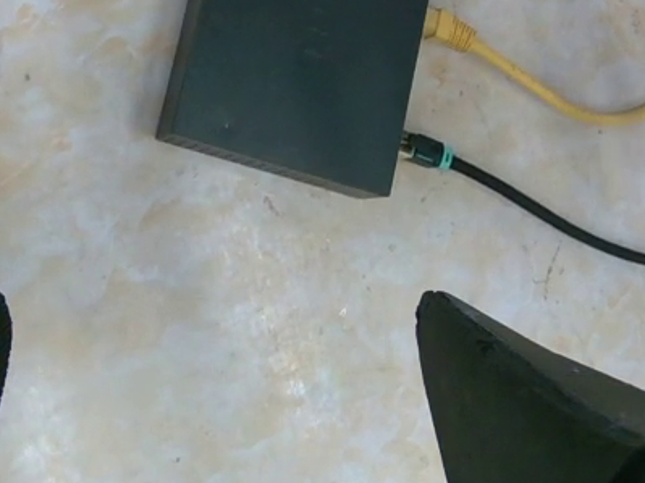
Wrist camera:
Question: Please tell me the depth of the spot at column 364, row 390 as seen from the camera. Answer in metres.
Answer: The distance between the lens and the spot at column 364, row 390 is 0.328 metres.

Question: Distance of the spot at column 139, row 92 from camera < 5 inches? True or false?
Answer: False.

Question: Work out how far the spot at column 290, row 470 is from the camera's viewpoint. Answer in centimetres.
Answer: The spot at column 290, row 470 appears at a camera distance of 31.1 centimetres.

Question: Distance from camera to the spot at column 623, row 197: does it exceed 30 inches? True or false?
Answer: False.

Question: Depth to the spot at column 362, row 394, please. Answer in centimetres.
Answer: Looking through the camera, the spot at column 362, row 394 is about 32.8 centimetres away.

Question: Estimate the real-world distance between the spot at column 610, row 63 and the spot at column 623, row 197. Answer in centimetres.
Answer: The actual distance between the spot at column 610, row 63 and the spot at column 623, row 197 is close to 7.2 centimetres.

